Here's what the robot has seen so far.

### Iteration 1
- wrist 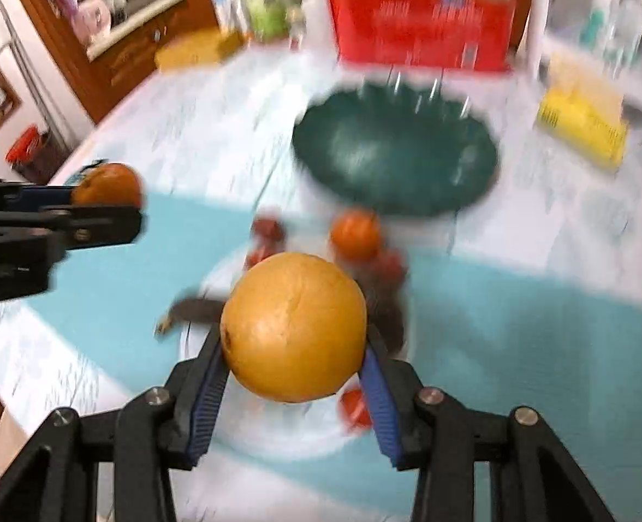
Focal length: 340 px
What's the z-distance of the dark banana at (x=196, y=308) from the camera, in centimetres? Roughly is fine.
The camera is 27 cm from the dark banana at (x=196, y=308).
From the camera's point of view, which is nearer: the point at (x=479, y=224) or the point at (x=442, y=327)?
The point at (x=442, y=327) is nearer.
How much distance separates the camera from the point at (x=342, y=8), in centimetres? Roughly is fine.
Estimated at 38 cm.
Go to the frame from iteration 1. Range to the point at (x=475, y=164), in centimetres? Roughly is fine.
Close to 32 cm.
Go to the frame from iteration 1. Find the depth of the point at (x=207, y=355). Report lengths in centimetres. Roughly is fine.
I'd say 9 cm.

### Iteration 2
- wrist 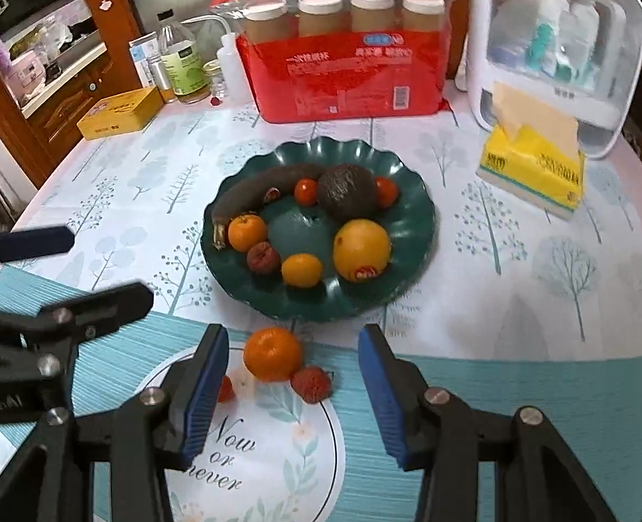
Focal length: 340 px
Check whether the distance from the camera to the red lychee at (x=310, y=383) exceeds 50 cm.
nope
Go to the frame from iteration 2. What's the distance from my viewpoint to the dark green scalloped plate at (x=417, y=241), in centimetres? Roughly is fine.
Somewhere near 31 cm.
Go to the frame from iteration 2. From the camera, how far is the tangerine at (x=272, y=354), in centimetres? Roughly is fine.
About 24 cm.
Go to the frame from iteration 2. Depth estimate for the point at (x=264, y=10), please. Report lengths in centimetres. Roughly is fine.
It's roughly 31 cm from the lens.
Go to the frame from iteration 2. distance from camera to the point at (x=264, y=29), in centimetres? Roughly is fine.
It's 33 cm away.
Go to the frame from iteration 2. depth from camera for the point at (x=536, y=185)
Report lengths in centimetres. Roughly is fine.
That's 32 cm.
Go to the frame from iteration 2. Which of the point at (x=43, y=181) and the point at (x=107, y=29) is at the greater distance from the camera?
The point at (x=43, y=181) is further away.
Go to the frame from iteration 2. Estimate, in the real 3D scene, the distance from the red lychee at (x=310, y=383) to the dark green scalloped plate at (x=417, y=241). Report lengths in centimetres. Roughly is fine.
Looks like 16 cm.
